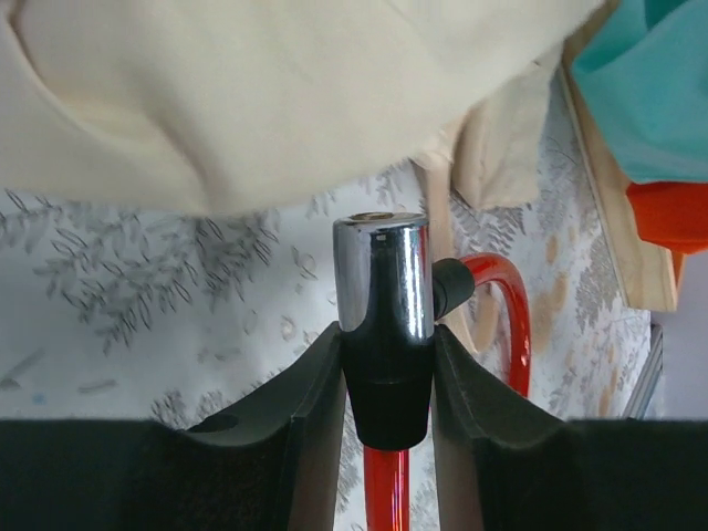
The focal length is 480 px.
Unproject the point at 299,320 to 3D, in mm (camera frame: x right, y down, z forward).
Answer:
(-19, 19, 171)

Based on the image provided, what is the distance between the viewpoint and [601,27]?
0.28 m

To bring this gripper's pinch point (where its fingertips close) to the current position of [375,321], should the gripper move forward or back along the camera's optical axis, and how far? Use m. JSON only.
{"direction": "back", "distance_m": 0.034}

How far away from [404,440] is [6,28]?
111mm

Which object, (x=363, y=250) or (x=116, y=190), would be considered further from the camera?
(x=363, y=250)

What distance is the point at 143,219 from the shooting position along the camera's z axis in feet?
0.43

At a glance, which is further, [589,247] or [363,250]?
[589,247]

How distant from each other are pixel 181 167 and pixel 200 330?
71 mm

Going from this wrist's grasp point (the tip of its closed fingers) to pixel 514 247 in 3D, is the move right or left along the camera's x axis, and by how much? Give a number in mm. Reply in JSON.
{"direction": "right", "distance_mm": 92}

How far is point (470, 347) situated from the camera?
254 millimetres

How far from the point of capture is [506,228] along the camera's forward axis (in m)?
0.28

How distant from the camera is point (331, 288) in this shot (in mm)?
181

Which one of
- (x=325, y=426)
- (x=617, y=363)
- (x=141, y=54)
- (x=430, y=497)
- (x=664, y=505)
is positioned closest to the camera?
(x=664, y=505)

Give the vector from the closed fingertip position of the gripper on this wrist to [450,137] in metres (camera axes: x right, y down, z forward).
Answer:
(0.022, -0.064, 0.014)

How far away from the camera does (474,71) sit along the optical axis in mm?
131

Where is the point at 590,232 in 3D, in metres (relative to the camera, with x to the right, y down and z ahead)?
(0.213, -0.029, 0.410)

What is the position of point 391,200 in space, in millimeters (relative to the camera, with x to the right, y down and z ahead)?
(16, -28, 204)

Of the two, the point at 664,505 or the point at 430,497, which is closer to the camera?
the point at 664,505

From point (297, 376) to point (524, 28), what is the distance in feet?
0.43

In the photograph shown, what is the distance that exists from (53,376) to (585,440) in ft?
0.40

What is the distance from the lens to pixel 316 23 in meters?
0.08

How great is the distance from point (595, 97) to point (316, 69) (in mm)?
265

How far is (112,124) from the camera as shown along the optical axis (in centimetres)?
7.4

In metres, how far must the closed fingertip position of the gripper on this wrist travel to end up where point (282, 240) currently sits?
0.05

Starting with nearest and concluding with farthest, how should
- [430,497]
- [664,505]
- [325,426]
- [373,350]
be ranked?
[664,505], [325,426], [373,350], [430,497]

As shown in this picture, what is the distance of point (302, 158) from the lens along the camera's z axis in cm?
9.5
